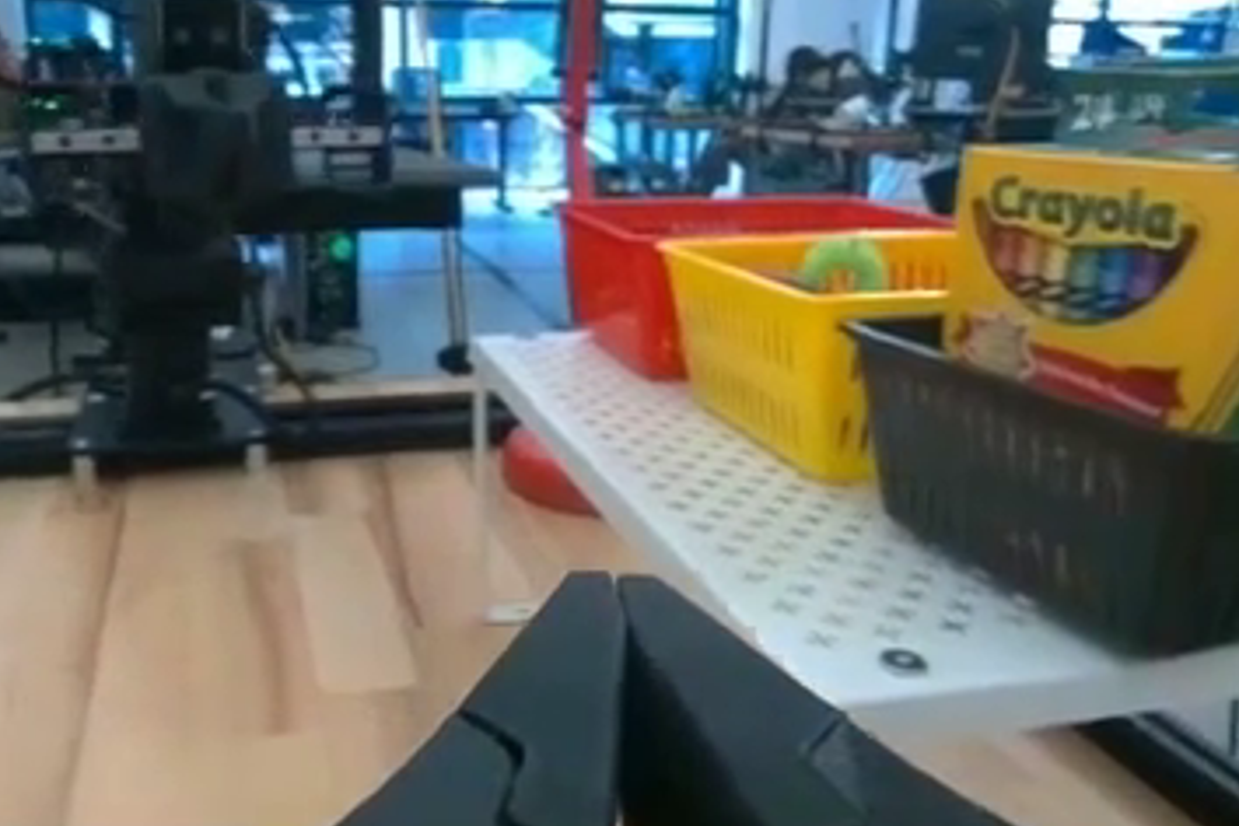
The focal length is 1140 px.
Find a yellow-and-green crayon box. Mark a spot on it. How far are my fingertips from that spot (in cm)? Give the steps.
Where the fingertips would meet: pixel (632, 619), depth ≈ 10.9 cm
Yellow-and-green crayon box: pixel (1142, 274), depth ≈ 21.8 cm
Forward = object depth - fingertip depth = 21.8 - 10.9 = 10.9 cm
Right of the fingertips ≈ 11.0 cm
Down from the fingertips ≈ -4.8 cm
Total distance = sqrt(forward^2 + right^2 + down^2) = sqrt(10.9^2 + 11.0^2 + (-4.8)^2) = 16.2 cm
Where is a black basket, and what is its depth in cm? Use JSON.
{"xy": [1188, 540], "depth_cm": 21.2}
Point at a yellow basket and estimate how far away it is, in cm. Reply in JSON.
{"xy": [768, 351], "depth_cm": 34.0}
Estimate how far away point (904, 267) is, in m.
0.43
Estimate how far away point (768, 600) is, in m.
0.26
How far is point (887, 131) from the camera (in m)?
4.69
